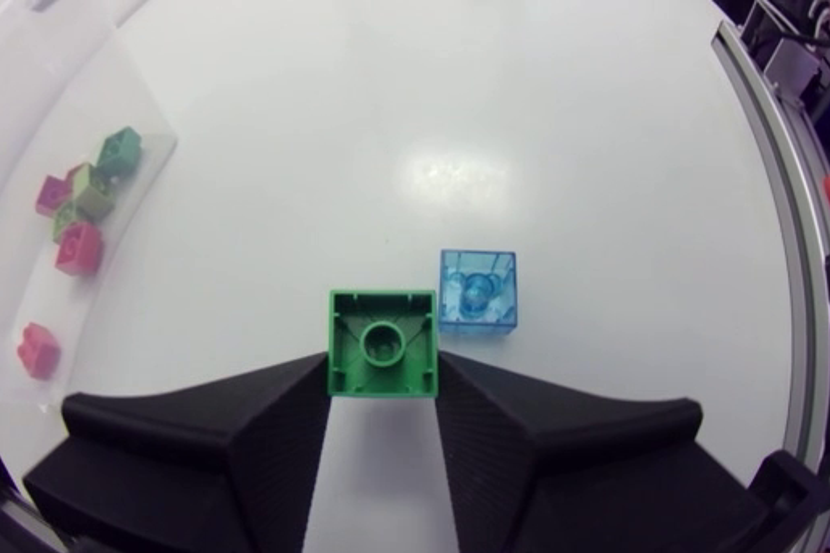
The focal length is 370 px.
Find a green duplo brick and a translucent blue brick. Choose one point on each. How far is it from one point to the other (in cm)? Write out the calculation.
Green duplo brick: pixel (384, 357), depth ≈ 10.7 cm
Translucent blue brick: pixel (477, 273), depth ≈ 14.7 cm
Offset across the image ≈ 4.6 cm
Depth offset = 14.7 - 10.7 = 4.0 cm
Straight-line distance = √(offset across the image² + depth offset²) = √(4.6² + 4.0²) = 6.1 cm
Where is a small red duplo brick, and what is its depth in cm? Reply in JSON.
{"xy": [79, 255], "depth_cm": 17.8}
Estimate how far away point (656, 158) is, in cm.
17.6
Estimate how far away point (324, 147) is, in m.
0.211
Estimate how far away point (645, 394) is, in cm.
13.2
